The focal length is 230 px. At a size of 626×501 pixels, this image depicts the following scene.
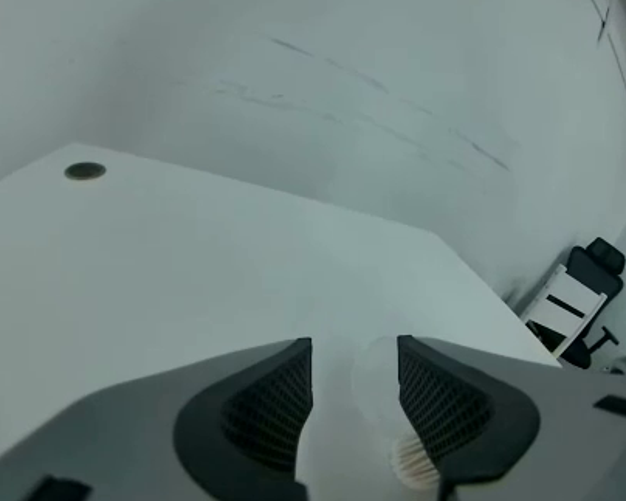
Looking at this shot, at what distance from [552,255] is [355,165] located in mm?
1766

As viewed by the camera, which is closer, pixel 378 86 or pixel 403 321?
pixel 403 321

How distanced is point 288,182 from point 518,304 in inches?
80.46

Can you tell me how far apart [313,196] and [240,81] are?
0.390 meters

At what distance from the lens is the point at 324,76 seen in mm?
529

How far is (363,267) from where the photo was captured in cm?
35.9

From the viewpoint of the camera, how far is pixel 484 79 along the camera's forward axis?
53.6 cm

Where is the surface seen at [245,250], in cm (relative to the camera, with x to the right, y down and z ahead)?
(-8.6, 0.1, 30.3)

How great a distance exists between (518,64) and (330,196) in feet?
2.897

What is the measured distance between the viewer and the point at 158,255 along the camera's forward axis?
244 millimetres

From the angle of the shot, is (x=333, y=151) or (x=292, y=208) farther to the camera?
(x=333, y=151)

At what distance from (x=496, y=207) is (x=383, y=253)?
86.4 cm

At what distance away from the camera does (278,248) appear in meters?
0.328

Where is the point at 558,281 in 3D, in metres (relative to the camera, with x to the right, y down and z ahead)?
(0.889, 0.146, 0.581)

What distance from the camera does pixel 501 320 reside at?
0.344 metres

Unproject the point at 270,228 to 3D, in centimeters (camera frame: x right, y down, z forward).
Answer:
(-6.6, -3.3, 36.2)

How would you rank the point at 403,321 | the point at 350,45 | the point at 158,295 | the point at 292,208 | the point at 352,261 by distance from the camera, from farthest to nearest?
the point at 350,45 → the point at 292,208 → the point at 352,261 → the point at 403,321 → the point at 158,295

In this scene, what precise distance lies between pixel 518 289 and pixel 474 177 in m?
1.212

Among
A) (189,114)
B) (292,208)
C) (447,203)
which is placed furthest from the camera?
(447,203)

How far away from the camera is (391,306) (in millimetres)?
301

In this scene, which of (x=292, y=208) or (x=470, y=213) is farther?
(x=470, y=213)

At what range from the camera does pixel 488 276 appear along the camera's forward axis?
3.788 ft

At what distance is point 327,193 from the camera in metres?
0.731
